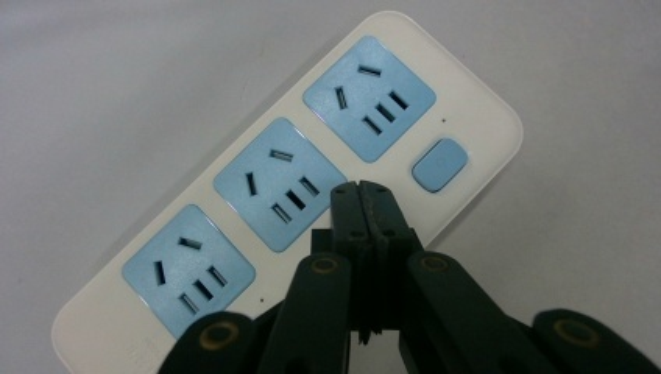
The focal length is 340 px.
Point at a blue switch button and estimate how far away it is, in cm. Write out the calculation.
Location: (440, 165)
Endpoints: (420, 185), (459, 146)
Size in pixels = √((459 − 420)² + (185 − 146)²) = 55 px
Real size ≈ 1.8 cm
Distance from the camera = focal length × real size ÷ size in pixels = 340 × 1.8 ÷ 55 = 11.1 cm
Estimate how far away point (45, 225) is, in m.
0.15
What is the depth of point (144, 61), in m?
0.15
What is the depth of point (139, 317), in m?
0.11
